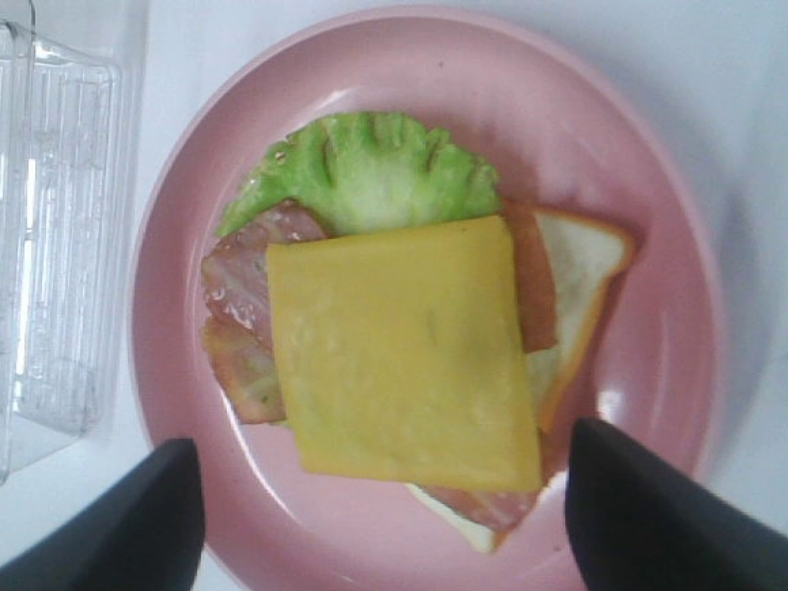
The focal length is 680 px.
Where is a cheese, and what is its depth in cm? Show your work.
Pixel: (400, 359)
Opposite edges: (384, 233), (417, 482)
Apparent size = √((417 - 384)² + (482 - 233)²) = 251 px
True size ≈ 7.4 cm
Depth = focal length · true size / apparent size = 680 · 7.4 / 251 = 20.0 cm
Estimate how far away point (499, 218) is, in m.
0.19
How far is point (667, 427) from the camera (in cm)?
19.1
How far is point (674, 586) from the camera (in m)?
0.08
